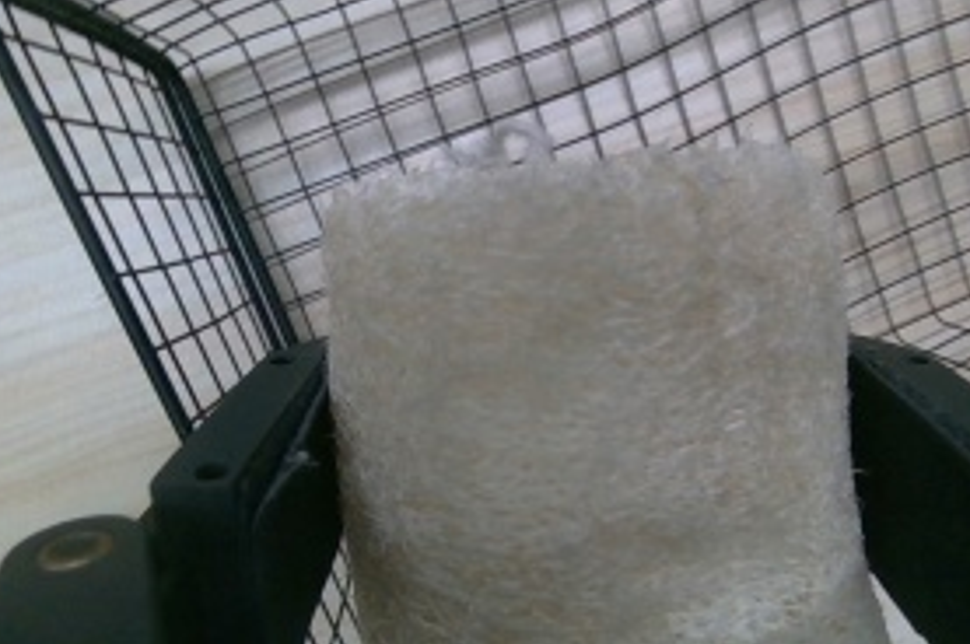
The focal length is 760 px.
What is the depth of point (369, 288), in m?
0.07
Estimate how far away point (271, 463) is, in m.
0.07
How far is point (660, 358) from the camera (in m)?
0.07
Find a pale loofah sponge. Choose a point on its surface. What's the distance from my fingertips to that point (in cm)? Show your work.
Where the fingertips would meet: at (587, 383), depth ≈ 11.2 cm
Pale loofah sponge: at (618, 610), depth ≈ 7.2 cm
Ahead = object depth − fingertip depth = 7.2 − 11.2 = -4.0 cm
Right of the fingertips ≈ -0.1 cm
Down from the fingertips ≈ 1.9 cm
Distance = √(ahead² + right² + down²) = √((-4.0)² + (-0.1)² + 1.9²) = 4.4 cm
